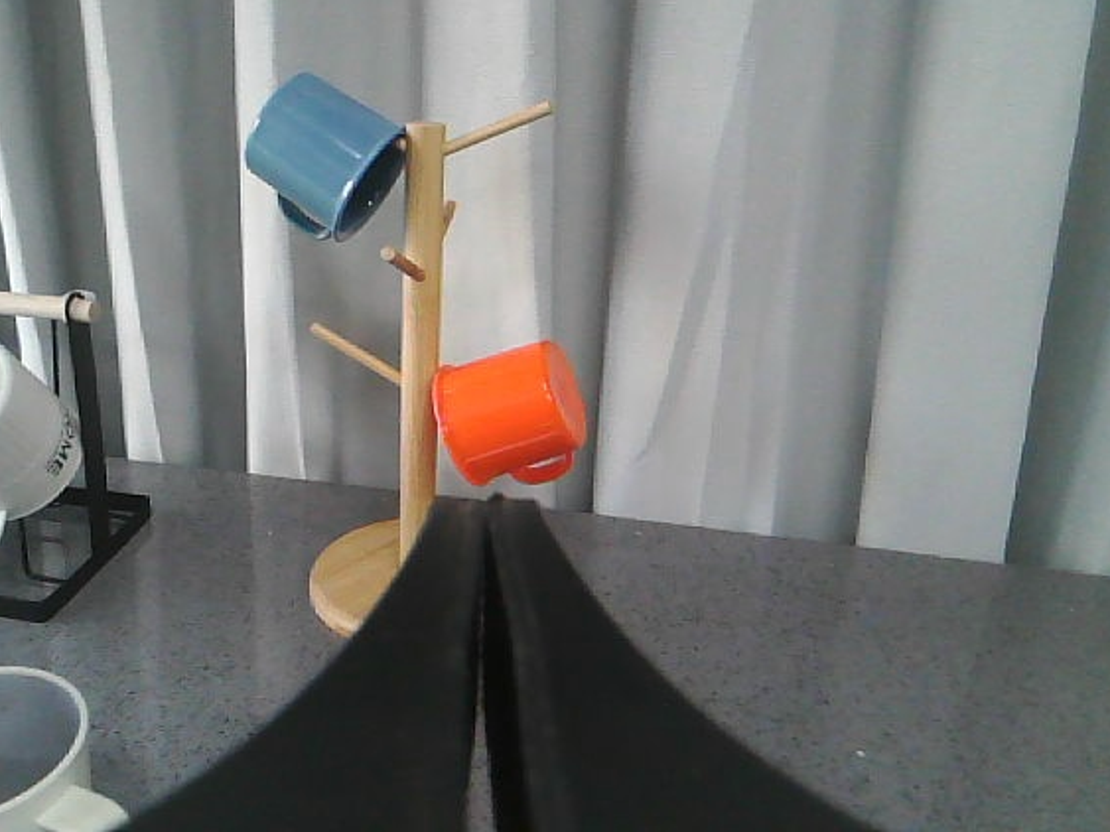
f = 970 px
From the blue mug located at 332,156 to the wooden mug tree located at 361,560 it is 263 mm.
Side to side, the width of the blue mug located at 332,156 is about 81 mm.
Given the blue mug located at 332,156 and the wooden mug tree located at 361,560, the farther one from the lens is the wooden mug tree.
